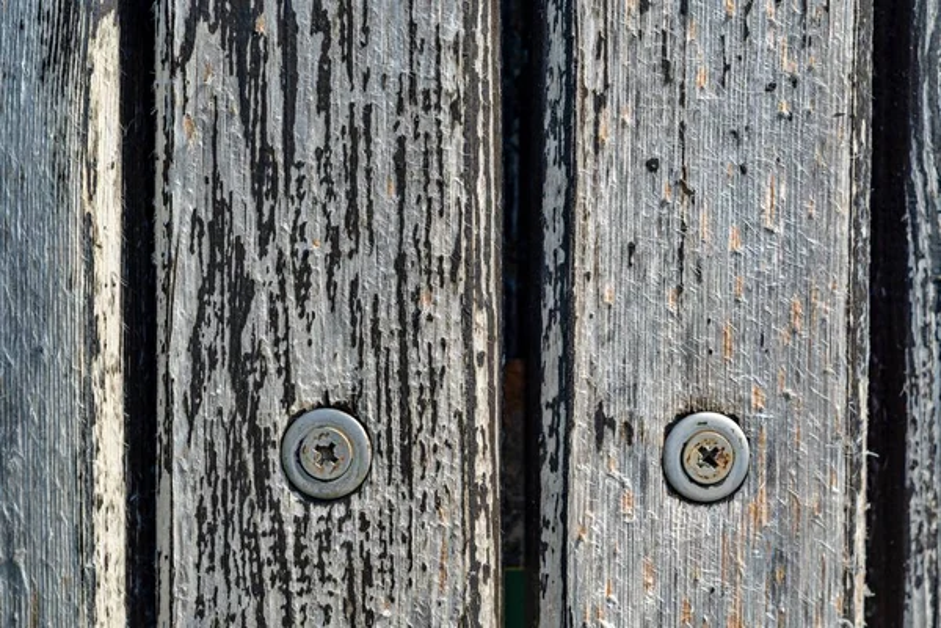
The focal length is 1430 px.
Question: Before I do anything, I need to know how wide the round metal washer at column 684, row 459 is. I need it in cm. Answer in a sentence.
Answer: The real width of the round metal washer at column 684, row 459 is roughly 2.0 centimeters.

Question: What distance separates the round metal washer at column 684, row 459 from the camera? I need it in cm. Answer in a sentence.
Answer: The z-distance from the camera to the round metal washer at column 684, row 459 is 31.7 centimeters.

